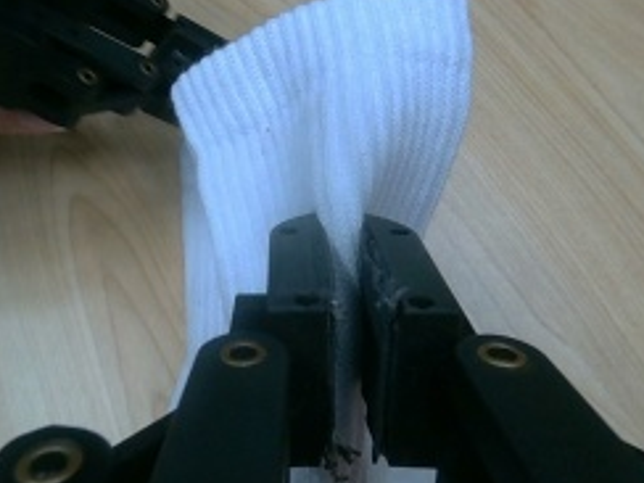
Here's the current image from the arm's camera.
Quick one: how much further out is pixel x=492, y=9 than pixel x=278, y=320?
7.9 inches
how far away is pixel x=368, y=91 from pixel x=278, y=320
1.9 inches
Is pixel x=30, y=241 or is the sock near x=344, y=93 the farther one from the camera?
Pixel x=30, y=241
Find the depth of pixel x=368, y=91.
4.1 inches
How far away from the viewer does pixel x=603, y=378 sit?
7.7 inches
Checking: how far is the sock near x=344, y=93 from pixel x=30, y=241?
6.4 inches
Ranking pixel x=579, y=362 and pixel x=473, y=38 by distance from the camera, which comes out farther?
Pixel x=473, y=38
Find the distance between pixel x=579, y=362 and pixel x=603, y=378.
0.3 inches
